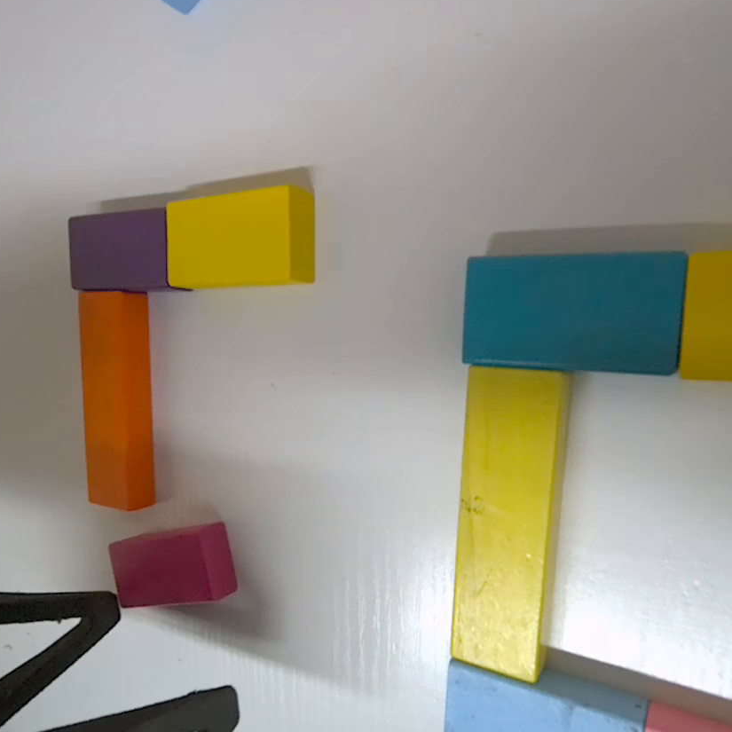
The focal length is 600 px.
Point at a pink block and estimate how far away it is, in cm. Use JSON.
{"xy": [171, 567], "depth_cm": 25.0}
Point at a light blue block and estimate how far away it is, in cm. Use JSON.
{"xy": [562, 730], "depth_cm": 18.0}
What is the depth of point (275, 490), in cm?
23.4
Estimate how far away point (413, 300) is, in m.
0.20
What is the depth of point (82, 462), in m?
0.29
